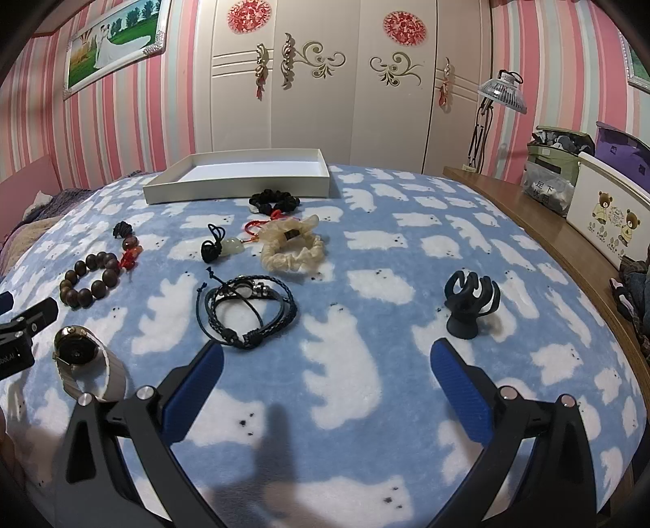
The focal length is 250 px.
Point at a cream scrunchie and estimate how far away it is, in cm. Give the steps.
Pixel: (271, 233)
Edges: (263, 248), (322, 241)
Span in pixels = √((322 − 263)² + (248 − 241)²) = 59 px
Real span ≈ 6.1 cm
Distance = focal length × real span / span in pixels = 250 × 6.1 / 59 = 25.8 cm
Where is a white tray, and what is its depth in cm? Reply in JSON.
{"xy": [305, 163], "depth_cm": 54.9}
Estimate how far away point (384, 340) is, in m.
0.177
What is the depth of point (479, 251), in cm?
28.8
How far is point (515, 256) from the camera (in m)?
0.284
